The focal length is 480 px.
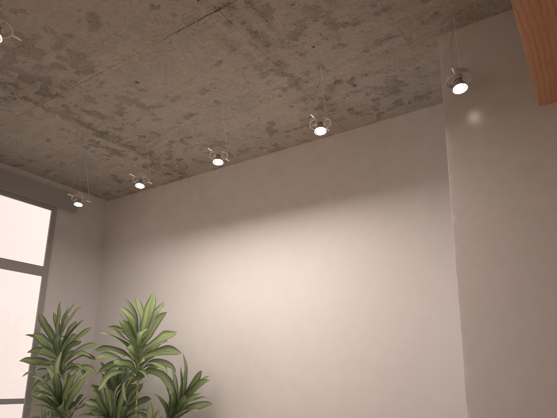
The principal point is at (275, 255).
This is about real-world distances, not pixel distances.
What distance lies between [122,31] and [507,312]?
258 centimetres

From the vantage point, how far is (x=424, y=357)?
3.13m

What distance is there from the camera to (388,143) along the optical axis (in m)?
3.62

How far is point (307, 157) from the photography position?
403cm

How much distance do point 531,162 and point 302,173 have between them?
6.50ft

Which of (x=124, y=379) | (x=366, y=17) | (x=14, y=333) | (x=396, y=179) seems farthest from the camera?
(x=14, y=333)

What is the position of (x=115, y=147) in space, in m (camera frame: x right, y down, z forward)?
(-1.41, -0.95, 4.22)

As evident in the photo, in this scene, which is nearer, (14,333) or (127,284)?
(14,333)

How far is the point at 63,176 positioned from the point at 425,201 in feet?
11.6

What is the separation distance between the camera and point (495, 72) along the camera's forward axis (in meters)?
2.54

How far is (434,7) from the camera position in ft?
8.40

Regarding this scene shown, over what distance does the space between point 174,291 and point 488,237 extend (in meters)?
3.03

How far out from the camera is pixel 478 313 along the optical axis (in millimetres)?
2330

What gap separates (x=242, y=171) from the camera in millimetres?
4415

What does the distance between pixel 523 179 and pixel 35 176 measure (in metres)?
4.42

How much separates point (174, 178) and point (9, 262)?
1.74m

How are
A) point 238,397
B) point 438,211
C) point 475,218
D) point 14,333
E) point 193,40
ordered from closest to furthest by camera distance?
point 475,218
point 193,40
point 438,211
point 238,397
point 14,333

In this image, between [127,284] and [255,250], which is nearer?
[255,250]

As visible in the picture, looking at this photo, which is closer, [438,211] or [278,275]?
[438,211]

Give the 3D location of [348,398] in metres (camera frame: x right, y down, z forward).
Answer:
(0.51, 1.00, 3.37)

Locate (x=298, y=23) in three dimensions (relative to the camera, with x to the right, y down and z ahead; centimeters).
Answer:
(14, -130, 270)

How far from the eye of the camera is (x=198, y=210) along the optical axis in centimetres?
464

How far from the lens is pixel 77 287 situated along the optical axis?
507cm
